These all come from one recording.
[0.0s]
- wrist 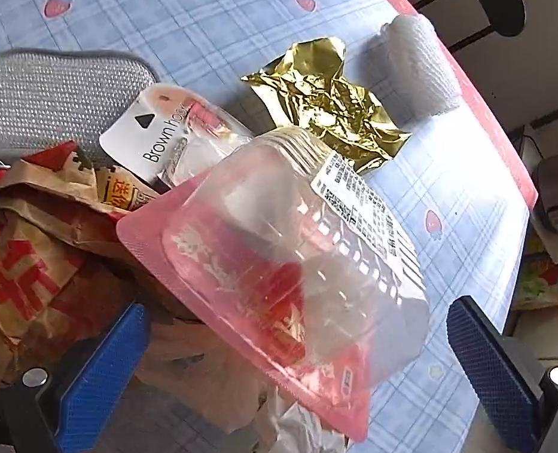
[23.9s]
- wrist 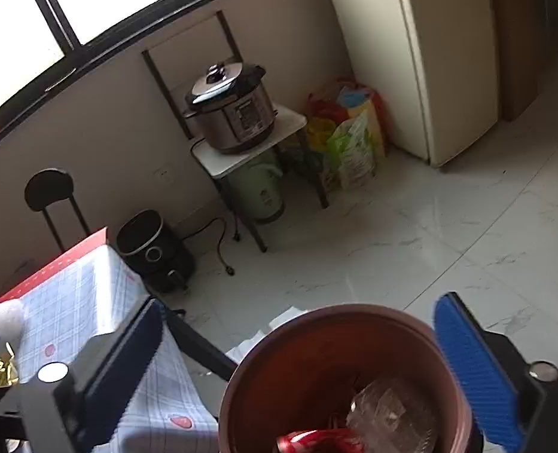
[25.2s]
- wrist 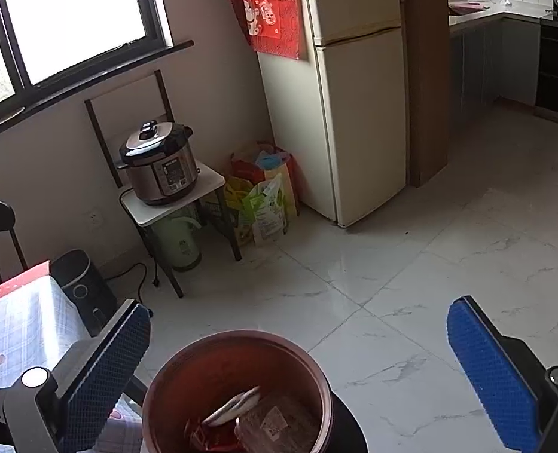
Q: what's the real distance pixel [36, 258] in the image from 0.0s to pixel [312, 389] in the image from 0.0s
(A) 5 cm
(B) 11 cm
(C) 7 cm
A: (B)
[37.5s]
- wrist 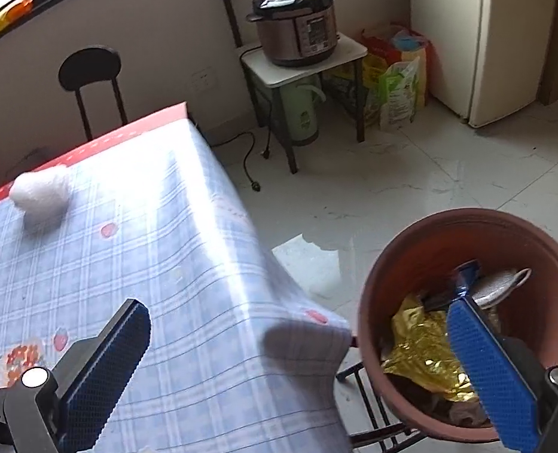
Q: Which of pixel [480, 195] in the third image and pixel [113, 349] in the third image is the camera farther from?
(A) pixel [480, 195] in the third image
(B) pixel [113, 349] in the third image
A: (A)
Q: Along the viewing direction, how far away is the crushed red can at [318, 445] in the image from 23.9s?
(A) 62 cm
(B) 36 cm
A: (B)
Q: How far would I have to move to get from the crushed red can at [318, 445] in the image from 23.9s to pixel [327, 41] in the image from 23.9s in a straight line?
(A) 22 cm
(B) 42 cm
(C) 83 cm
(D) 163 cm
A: (D)
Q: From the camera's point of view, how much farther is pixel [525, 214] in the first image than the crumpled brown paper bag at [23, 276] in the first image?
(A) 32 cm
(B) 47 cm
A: (A)
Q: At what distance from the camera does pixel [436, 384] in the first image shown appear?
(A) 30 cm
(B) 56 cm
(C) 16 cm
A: (A)
